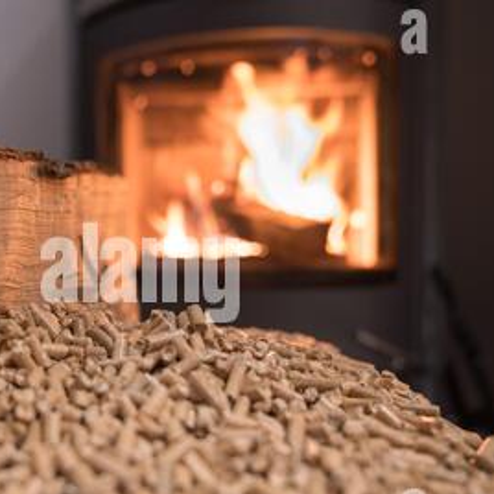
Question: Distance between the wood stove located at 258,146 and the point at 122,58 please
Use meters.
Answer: 0.225m

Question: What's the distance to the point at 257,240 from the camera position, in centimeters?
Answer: 158.3cm

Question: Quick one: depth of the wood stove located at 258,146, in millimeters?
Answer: 1607mm

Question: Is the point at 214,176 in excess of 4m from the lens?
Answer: no

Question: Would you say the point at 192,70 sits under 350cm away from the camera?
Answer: yes

